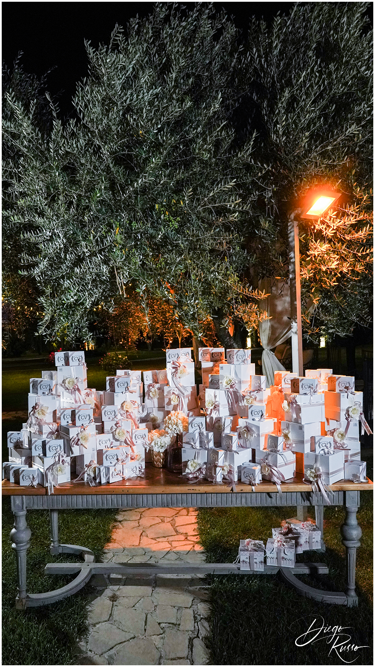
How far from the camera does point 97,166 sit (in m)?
3.56

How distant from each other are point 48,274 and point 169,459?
1.92m

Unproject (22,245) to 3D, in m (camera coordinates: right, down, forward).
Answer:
(-1.58, -0.85, 4.01)

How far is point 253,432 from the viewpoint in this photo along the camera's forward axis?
343 cm

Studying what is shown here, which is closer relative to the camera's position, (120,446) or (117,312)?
(120,446)

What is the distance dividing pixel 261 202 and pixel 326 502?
2819 mm

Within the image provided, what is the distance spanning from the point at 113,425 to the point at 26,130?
101 inches

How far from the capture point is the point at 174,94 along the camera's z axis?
3750 millimetres

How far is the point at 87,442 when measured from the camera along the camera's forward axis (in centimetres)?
342

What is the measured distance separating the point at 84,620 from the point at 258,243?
3766mm

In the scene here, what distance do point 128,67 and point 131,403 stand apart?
9.45ft

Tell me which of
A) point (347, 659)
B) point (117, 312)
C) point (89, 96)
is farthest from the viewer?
point (117, 312)

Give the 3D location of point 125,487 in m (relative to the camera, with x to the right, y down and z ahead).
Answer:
(-0.49, 1.22, 3.31)

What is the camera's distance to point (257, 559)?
3803 mm

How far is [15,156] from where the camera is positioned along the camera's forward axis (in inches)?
149

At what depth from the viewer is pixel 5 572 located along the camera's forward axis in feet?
13.5

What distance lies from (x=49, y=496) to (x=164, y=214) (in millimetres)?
2526

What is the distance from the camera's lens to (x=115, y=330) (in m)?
6.92

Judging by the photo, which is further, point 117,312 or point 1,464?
point 117,312

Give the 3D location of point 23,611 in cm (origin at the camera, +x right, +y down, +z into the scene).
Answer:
(-133, 226, 340)

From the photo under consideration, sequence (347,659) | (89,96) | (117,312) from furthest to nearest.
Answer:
(117,312) > (89,96) > (347,659)

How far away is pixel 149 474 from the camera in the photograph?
357 cm

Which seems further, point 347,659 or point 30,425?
point 30,425
